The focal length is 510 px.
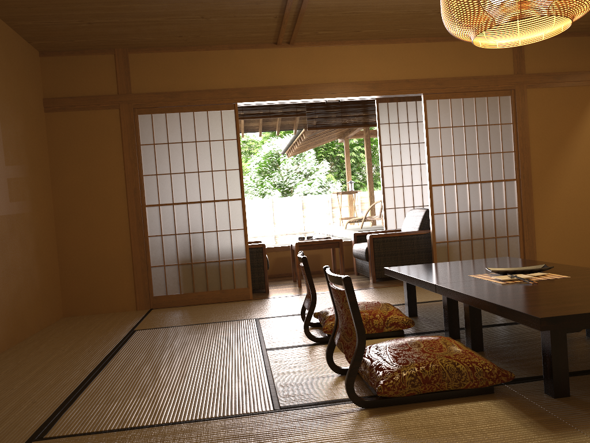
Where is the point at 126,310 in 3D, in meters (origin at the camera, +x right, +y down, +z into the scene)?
(-1.62, 0.76, 4.92)

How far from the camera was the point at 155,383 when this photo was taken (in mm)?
2613

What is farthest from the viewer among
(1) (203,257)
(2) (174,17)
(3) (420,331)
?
(1) (203,257)

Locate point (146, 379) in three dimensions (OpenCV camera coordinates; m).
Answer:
(-0.79, 0.78, 2.70)

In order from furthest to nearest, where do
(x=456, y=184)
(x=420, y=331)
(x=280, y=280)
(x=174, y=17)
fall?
(x=280, y=280) > (x=456, y=184) > (x=174, y=17) > (x=420, y=331)

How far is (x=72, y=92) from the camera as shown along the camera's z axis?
4815mm

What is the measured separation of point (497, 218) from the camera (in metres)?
8.73

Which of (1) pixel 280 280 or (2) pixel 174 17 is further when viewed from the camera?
(1) pixel 280 280

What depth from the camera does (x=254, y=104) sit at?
21.9 feet

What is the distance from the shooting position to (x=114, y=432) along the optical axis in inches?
79.7

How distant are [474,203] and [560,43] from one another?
3.80m

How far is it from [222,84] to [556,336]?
3896 mm

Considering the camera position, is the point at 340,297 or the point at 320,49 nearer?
the point at 340,297

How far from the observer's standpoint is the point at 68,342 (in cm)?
375

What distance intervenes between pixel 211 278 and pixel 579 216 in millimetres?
5025

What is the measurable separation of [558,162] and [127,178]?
174 inches

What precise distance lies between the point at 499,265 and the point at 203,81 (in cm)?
320

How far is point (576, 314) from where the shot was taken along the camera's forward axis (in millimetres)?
1917

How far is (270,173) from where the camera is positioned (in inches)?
686

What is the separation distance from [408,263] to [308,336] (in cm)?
270

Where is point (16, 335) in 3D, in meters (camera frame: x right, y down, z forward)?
(-2.09, 0.78, 3.83)

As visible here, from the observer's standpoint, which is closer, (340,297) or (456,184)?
(340,297)

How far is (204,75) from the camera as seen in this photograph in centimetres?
495
